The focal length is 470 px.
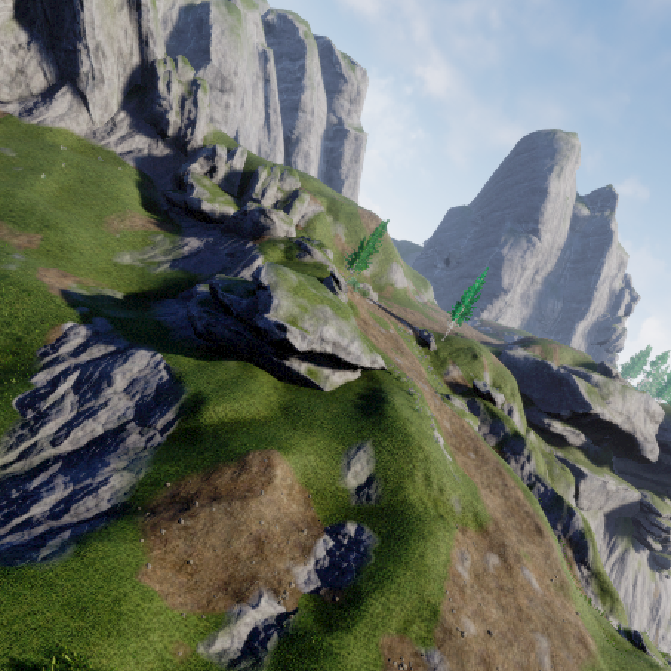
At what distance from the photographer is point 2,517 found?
2169 cm

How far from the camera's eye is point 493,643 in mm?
21496

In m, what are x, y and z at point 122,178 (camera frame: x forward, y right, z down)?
(62.56, -27.02, -19.52)

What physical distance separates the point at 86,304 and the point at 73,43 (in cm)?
4640

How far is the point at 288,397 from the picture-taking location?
1341 inches

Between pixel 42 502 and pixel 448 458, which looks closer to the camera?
pixel 42 502

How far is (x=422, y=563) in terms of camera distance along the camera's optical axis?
23828 millimetres

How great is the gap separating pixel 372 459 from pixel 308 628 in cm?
1275

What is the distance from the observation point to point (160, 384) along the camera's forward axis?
104ft

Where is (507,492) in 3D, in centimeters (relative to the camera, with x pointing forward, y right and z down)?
(3614, 1354, 1245)

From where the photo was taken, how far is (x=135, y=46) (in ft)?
233

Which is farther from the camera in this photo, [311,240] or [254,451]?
[311,240]

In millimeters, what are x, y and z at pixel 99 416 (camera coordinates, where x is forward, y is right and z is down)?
(29582, -14872, 5271)

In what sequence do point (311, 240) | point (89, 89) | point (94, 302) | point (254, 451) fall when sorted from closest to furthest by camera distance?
point (254, 451)
point (94, 302)
point (311, 240)
point (89, 89)

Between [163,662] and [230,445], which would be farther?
[230,445]

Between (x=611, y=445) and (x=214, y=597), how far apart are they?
72.3m

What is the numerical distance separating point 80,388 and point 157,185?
43.6 meters

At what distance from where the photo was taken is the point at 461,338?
6537 cm

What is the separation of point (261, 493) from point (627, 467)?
76.2 m

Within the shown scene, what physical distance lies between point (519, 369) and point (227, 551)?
5760 cm

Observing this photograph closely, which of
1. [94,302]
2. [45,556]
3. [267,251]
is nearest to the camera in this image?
[45,556]

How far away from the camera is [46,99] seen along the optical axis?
212ft

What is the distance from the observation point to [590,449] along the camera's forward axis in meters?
71.2
